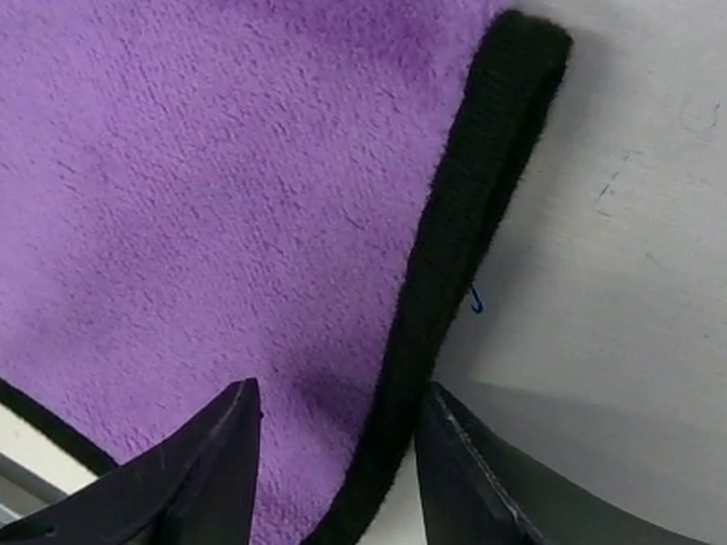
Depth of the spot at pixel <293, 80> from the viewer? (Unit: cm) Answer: about 13.8 cm
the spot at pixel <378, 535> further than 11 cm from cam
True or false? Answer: true
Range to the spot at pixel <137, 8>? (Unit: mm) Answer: about 149 mm
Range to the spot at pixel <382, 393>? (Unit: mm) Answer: about 145 mm
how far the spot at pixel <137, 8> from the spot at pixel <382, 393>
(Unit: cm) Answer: about 9.4 cm
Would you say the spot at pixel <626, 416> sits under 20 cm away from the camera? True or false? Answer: true
